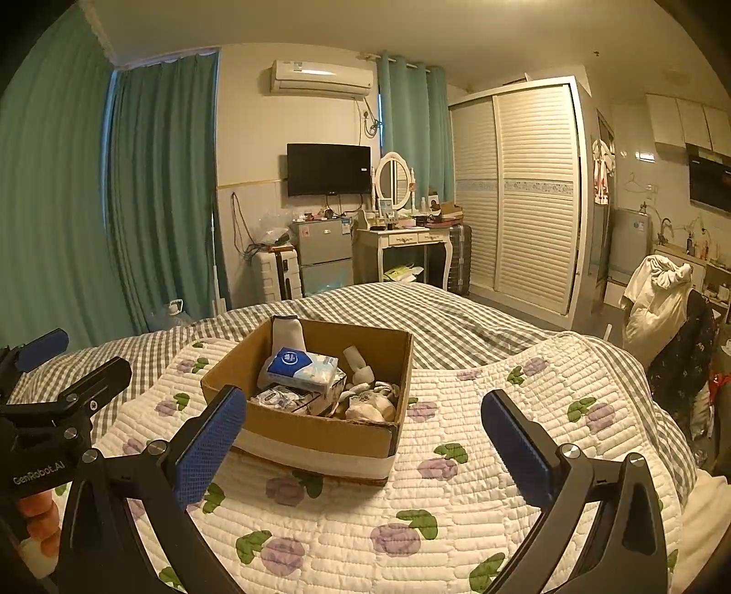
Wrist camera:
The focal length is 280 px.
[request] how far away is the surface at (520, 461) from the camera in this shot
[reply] ~0.07 m
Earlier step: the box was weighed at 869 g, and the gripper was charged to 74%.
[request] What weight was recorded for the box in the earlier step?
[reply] 869 g
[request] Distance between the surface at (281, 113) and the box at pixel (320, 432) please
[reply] ~2.36 m
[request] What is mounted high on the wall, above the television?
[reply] A white air conditioner
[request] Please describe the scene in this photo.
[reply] An open cardboard box of mixed items sits on a bed covered with a white quilted spread and a checked cloth, with black and blue gripper jaws in the foreground. Behind the bed are a wall-mounted TV, a small fridge, a dressing table with an oval mirror and a white louvred wardrobe. Green curtains hang on the left, and clothes are draped over something on the right.
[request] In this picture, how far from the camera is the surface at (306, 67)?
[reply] ~1.59 m
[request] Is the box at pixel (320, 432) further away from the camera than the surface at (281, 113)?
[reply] No
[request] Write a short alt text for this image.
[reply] Gripper jaws in front of an open cardboard box on a bed in a furnished room.
